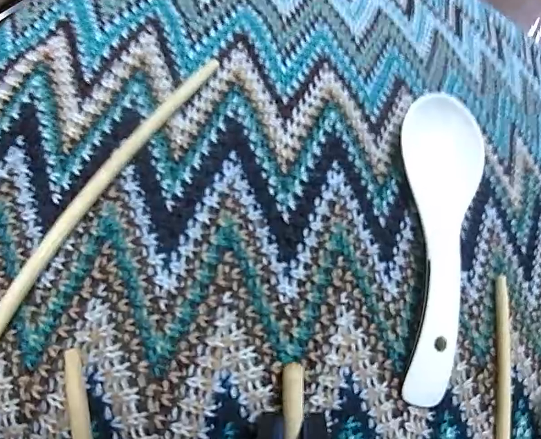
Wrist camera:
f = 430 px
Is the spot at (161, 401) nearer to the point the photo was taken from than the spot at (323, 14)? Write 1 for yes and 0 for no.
1
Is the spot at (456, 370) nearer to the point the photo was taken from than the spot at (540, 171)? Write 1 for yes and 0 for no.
1
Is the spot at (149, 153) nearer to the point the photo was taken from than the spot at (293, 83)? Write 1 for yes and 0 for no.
1
